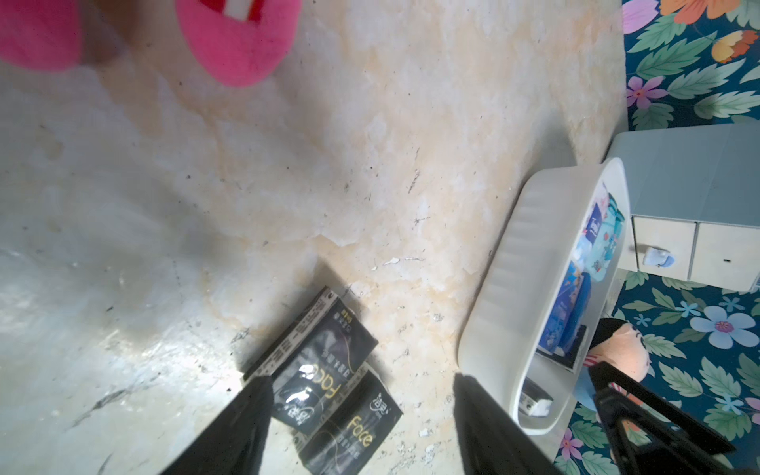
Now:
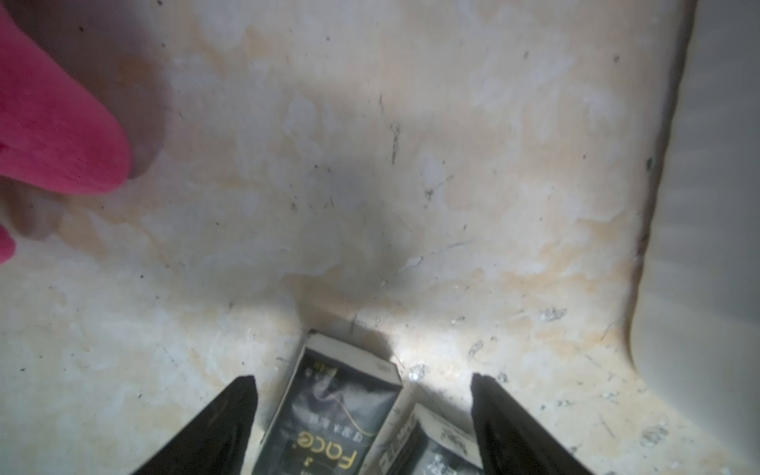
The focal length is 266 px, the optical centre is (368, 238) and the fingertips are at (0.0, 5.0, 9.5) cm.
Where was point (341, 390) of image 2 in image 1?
[350, 336]
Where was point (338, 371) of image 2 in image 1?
[352, 321]
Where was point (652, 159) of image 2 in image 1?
[491, 251]
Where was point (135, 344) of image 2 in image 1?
[139, 247]
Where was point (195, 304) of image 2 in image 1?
[232, 229]
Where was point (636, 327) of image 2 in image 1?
[465, 334]
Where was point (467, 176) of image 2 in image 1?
[435, 221]
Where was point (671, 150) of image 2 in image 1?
[500, 250]
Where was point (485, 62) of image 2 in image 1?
[461, 164]
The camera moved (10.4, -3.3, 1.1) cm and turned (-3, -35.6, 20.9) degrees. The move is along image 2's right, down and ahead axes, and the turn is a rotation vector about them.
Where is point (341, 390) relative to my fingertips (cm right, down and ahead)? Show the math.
Same point in image 1: (350, 336)
Lens distortion: small
With the camera's turn undone = (350, 336) rotated by (3, 35.6, -20.9) degrees = (572, 305)
Disparity in x = 572 - 341 = 231 px
Pixels from centre = 572 - 368 = 204 px
Depth = (focal length * move right - pixels from centre * move ahead) / disparity = (266 * 10.4 - 204 * 1.1) / 231 = (2766.4 - 224.4) / 231 = 2542 / 231 = 11.0 cm
Right of the camera ~ -1.1 cm
Down from the camera ~ 5.9 cm
Offset = (right, down, depth) - fingertips = (-1.1, 5.9, 11.0) - (0.0, 5.0, 9.5) = (-1.1, 0.9, 1.5) cm
Would closing now pinch that exact spot? maybe
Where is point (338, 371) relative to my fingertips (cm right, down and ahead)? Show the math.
Same point in image 1: (352, 321)
Lens distortion: small
With the camera's turn undone = (352, 321) rotated by (3, 35.6, -20.9) degrees = (568, 288)
Disparity in x = 568 - 338 = 230 px
Pixels from centre = 568 - 368 = 200 px
Depth = (focal length * move right - pixels from centre * move ahead) / disparity = (266 * 10.4 - 200 * 1.1) / 230 = (2766.4 - 220) / 230 = 2546.4 / 230 = 11.1 cm
Right of the camera ~ -1.2 cm
Down from the camera ~ 5.2 cm
Offset = (right, down, depth) - fingertips = (-1.2, 5.2, 11.1) - (0.0, 5.0, 9.5) = (-1.2, 0.2, 1.6) cm
Would closing now pinch that exact spot? maybe
